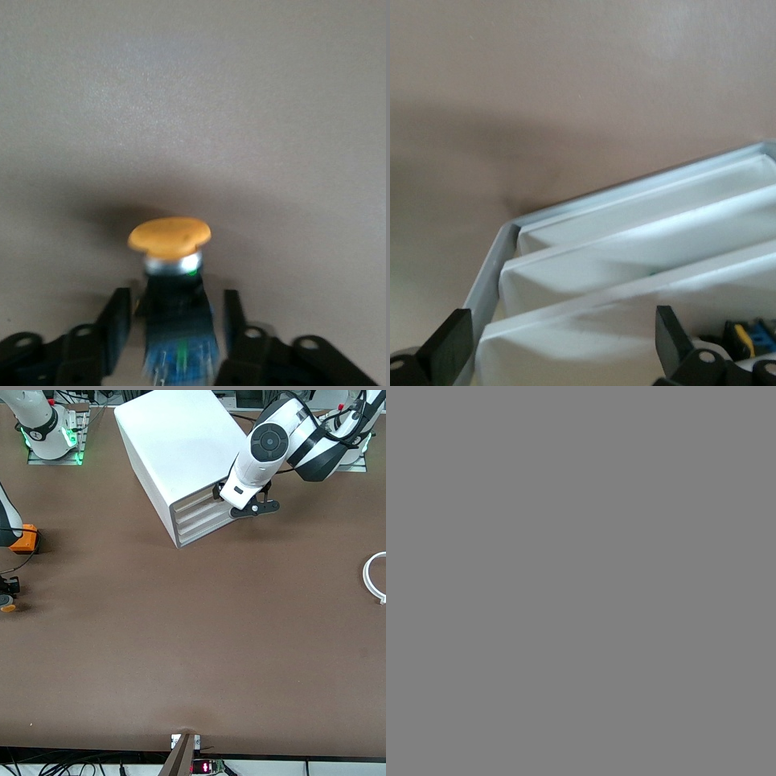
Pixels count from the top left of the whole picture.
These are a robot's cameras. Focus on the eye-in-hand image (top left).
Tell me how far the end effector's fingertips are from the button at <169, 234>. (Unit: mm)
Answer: roughly 45 millimeters
